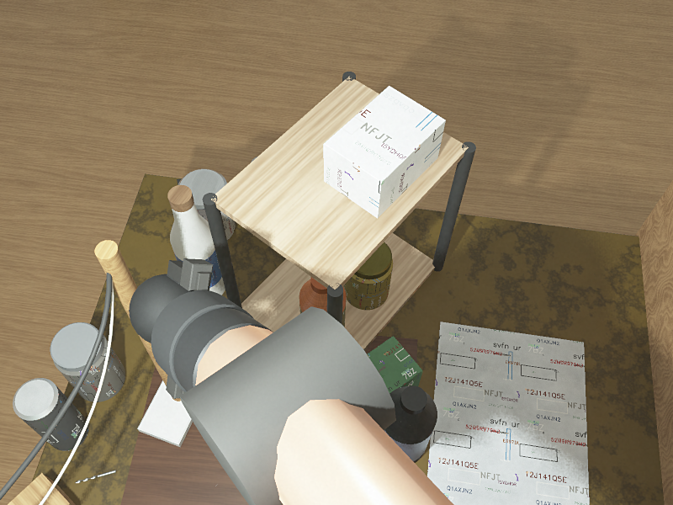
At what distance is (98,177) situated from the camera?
2.030 metres

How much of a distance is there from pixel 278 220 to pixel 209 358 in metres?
0.323

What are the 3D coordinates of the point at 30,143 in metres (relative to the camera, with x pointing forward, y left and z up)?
(2.093, 0.910, 0.324)

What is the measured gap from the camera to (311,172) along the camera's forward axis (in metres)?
0.826

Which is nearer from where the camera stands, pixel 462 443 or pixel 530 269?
pixel 462 443

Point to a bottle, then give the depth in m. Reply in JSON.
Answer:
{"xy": [412, 420], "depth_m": 0.817}

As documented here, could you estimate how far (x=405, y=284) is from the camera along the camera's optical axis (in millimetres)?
1062

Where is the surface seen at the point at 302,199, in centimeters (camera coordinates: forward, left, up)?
(80.5, 3.9, 6.0)

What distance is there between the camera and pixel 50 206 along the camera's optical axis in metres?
1.974

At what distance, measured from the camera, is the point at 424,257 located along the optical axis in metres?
1.088

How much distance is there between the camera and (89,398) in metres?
0.955

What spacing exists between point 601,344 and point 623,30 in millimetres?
1722

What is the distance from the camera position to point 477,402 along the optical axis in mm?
978

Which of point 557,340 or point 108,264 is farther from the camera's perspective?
point 557,340

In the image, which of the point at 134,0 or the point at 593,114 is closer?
the point at 593,114

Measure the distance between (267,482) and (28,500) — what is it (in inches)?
22.86

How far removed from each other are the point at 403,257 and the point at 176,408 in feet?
1.320

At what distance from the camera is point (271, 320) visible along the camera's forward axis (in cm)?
102.8
